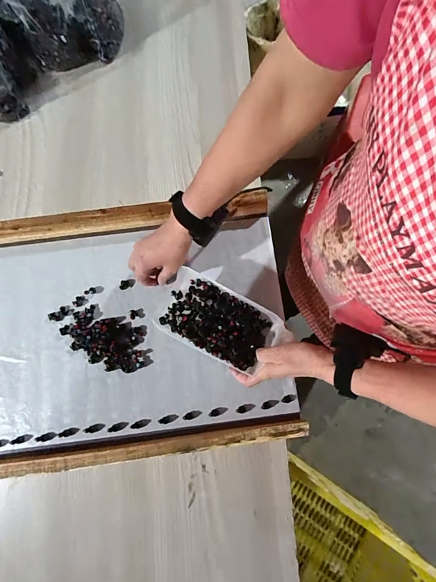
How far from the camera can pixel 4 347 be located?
0.539m

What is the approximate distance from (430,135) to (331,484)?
1162 mm

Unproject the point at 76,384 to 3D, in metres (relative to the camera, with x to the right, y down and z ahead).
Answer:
(-0.221, 0.154, 0.514)

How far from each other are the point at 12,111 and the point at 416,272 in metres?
0.736

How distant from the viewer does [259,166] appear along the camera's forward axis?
36.6cm

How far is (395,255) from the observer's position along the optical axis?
22.4 cm

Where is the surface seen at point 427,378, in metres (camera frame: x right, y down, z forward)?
(0.225, 0.094, 0.311)

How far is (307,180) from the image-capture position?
4.336 ft

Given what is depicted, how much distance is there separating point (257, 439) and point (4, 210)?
602 millimetres

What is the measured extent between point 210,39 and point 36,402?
0.798 metres

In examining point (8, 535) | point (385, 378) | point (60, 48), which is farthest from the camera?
point (60, 48)

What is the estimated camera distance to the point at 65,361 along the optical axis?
1.720 feet

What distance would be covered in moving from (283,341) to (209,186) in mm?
240

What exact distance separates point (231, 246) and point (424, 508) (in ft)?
3.746

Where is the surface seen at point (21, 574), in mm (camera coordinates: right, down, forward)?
(-280, 413, 449)

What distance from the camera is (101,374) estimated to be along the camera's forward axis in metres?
0.515

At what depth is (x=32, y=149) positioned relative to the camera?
0.639 meters

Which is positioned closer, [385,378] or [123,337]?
[385,378]

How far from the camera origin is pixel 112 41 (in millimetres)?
655

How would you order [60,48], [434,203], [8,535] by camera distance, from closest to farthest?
[434,203], [8,535], [60,48]

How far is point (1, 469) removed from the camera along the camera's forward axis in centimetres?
45.1

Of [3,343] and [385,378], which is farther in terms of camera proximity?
[3,343]

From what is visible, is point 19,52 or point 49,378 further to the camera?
point 19,52
